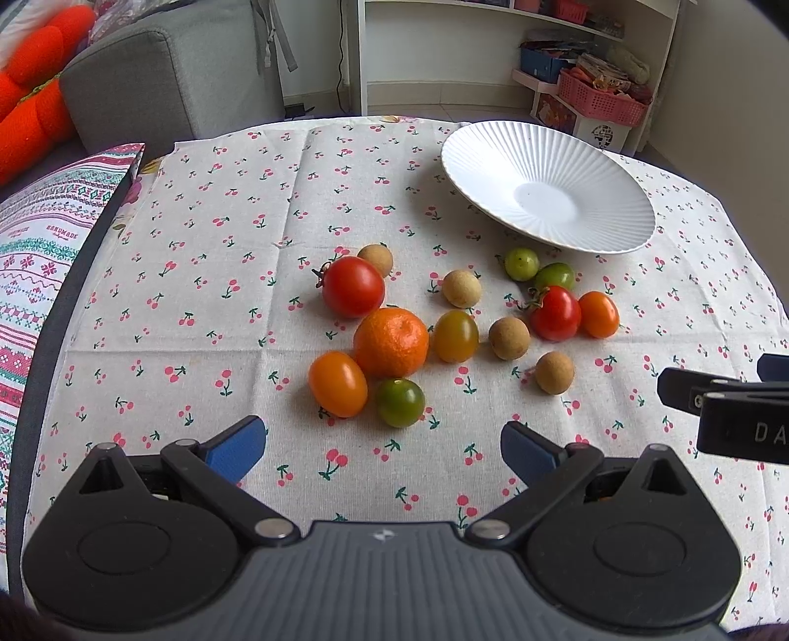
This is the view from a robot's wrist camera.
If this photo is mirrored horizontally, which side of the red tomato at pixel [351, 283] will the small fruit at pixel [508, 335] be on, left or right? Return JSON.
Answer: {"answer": "left"}
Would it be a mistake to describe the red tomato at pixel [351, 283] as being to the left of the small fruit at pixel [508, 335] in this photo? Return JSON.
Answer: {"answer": "no"}
